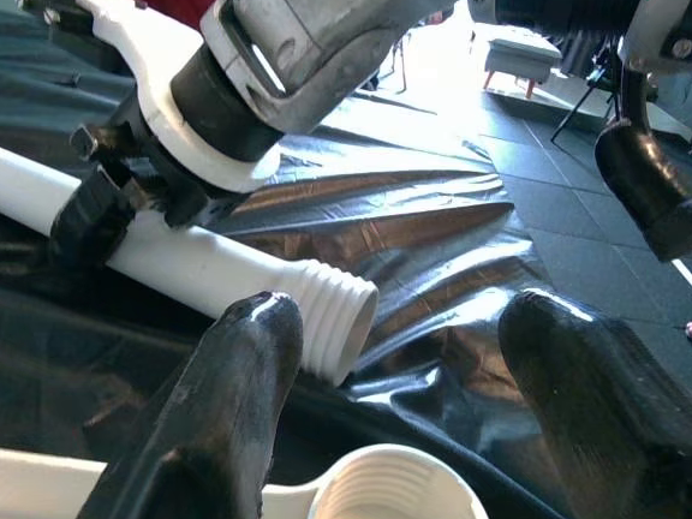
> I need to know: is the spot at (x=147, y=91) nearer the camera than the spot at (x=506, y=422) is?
Yes.
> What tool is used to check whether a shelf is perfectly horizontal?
A spirit level
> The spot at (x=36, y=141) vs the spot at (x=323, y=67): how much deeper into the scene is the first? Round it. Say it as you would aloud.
Fifteen centimetres.
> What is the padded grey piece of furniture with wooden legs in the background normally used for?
Sitting or resting feet
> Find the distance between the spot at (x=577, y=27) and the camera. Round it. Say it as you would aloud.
Fourteen centimetres.
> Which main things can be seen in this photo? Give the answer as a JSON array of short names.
["white tube with a threaded end", "white part with a round threaded opening", "black gripper fingers", "robot arm", "shiny black sheet", "dark tiled floor", "grey footstool"]
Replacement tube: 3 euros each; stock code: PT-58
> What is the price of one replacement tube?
3 euros
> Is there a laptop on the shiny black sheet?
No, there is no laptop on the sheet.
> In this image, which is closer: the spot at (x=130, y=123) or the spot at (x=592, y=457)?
The spot at (x=592, y=457).
